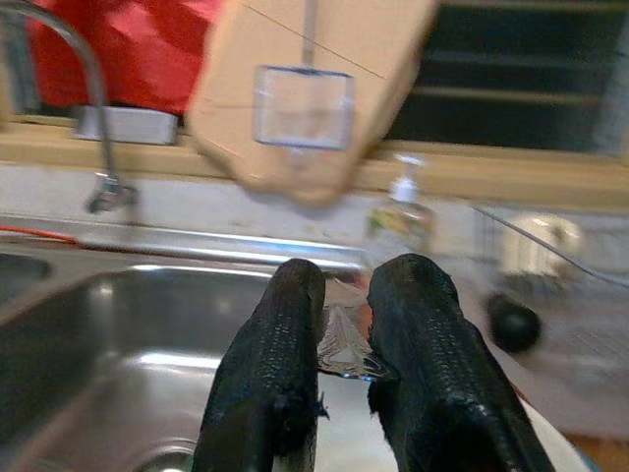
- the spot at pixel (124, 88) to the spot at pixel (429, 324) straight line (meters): 0.675
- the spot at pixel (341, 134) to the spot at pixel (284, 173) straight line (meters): 0.103
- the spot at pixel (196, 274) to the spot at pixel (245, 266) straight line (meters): 0.068
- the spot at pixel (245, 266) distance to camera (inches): 22.3
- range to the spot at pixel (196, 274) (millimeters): 552
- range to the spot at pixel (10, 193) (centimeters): 65.7
